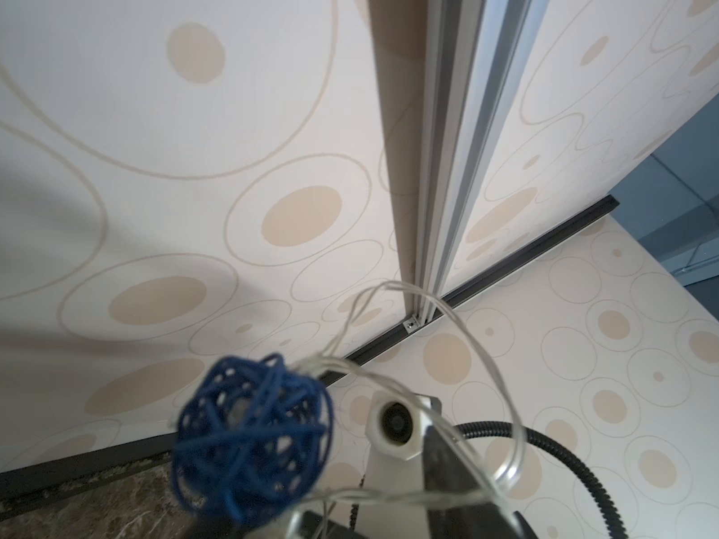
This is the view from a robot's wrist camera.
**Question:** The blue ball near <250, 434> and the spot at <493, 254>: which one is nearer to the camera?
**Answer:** I'd say the blue ball near <250, 434>.

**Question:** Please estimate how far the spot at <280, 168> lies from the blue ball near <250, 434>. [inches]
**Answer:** Straight line: 5.1 in.

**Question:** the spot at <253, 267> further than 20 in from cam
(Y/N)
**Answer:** N

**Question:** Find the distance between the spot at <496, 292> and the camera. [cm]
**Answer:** 72.4 cm or so.

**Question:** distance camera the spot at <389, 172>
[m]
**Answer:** Around 0.211 m.

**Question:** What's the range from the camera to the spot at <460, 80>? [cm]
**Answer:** The spot at <460, 80> sits about 12.0 cm away.

